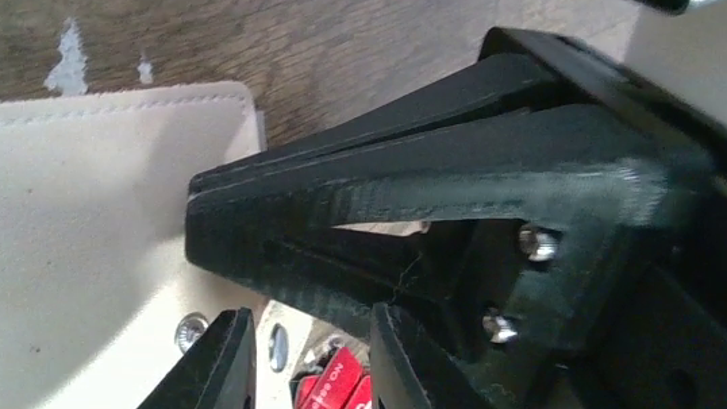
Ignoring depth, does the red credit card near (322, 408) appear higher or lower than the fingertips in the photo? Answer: Lower.
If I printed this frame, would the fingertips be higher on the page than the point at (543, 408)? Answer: Yes.
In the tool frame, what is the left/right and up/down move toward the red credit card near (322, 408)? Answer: 0.3cm right, 7.3cm down.
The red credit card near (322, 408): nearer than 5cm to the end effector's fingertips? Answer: No.
